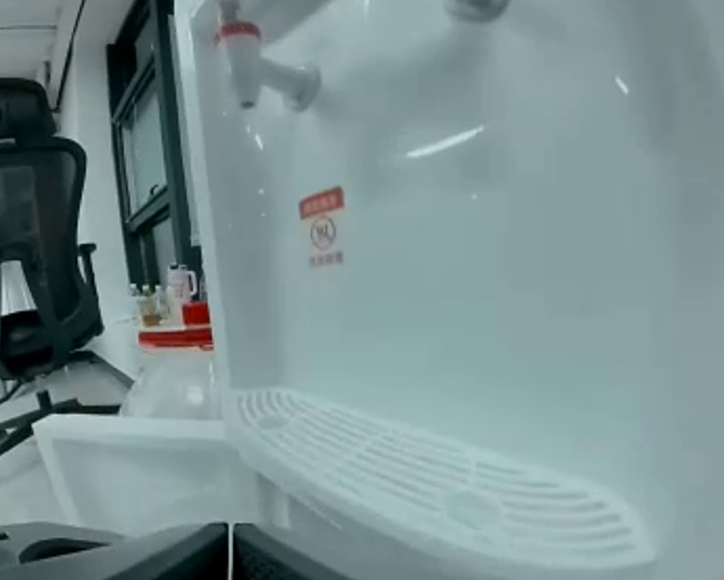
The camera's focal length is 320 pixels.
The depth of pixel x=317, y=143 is 18.9 cm.
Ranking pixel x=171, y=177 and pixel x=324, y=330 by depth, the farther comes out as pixel x=171, y=177.
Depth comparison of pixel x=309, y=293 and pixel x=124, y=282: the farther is pixel x=124, y=282.
